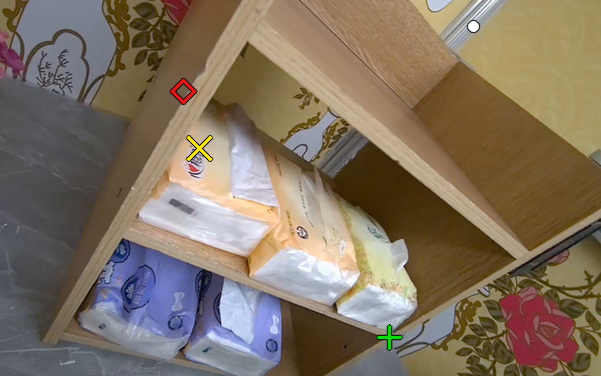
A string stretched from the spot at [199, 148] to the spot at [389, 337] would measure 28.9 centimeters.
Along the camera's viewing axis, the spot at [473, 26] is 81.3 centimeters out.
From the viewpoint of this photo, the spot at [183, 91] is 17.7 centimeters away.
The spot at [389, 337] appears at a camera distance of 38.0 centimeters.
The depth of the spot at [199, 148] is 24.0 centimeters.
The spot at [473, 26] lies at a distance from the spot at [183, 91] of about 82.3 centimeters.
